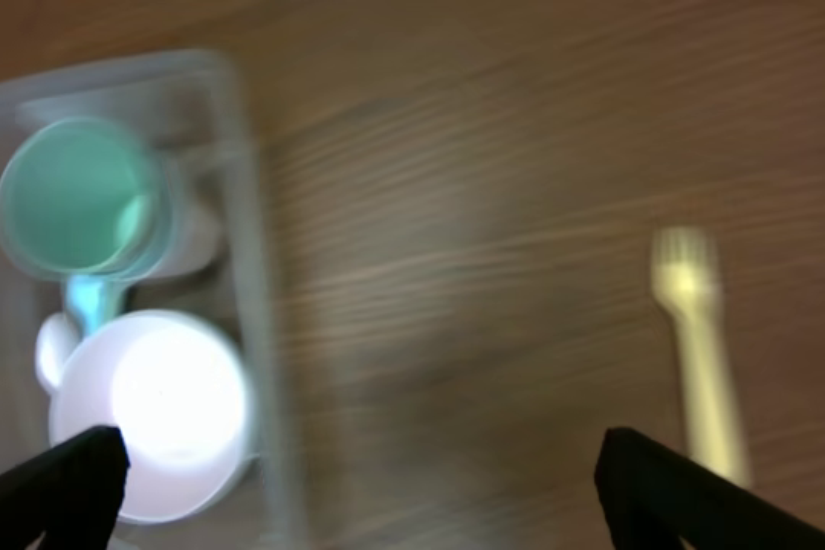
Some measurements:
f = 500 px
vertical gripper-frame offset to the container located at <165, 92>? up: 4.2 centimeters
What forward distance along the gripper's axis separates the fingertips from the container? 31.0 centimeters
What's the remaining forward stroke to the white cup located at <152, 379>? 18.8 centimeters
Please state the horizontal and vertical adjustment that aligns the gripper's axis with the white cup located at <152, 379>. left: 13.1 centimeters, then down: 12.3 centimeters
